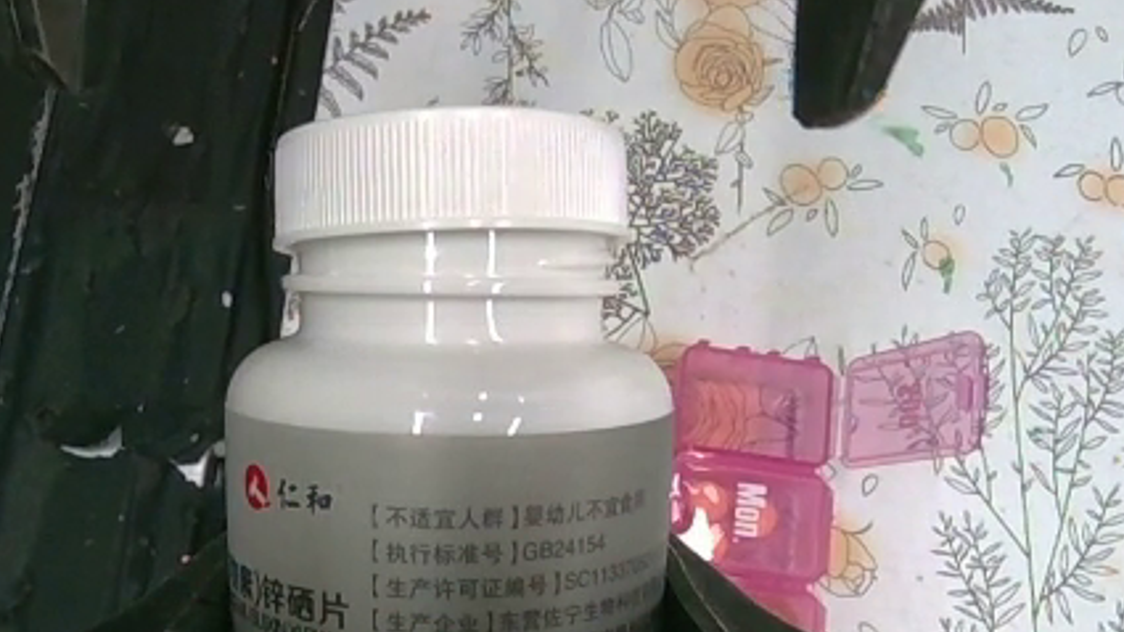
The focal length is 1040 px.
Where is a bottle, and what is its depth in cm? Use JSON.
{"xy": [450, 453], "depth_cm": 9.6}
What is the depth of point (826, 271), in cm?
28.6
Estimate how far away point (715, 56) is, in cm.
30.2
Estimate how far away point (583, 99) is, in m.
0.30
